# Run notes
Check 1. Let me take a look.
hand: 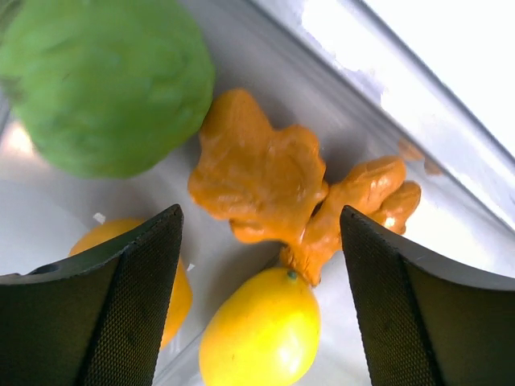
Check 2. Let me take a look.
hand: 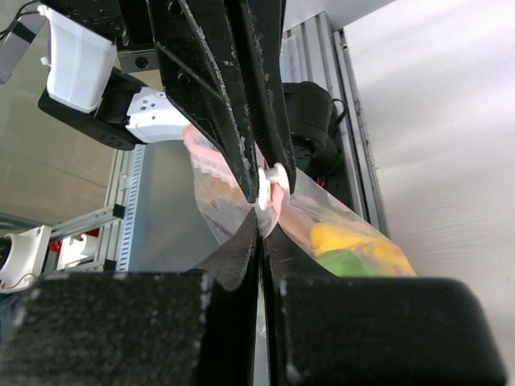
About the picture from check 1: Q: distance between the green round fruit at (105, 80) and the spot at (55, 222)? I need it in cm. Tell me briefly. That's roughly 13.6 cm.
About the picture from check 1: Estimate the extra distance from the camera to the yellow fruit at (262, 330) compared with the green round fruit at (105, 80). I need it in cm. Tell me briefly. Around 8.6 cm deeper.
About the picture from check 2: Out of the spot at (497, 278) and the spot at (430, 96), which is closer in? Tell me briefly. It's the spot at (497, 278).
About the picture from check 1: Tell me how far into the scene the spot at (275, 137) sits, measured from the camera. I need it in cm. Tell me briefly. Depth: 16.4 cm.
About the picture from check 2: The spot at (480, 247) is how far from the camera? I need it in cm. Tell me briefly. Its depth is about 32.3 cm.
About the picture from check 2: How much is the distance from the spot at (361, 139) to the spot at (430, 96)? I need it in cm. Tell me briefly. They're about 10.3 cm apart.
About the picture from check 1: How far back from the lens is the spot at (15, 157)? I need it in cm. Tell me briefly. 17.1 cm from the camera.
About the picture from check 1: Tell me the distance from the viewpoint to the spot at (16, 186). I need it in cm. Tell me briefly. The depth is 17.9 cm.
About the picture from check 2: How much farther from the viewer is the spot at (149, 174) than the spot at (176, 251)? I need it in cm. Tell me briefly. That's about 12.1 cm.
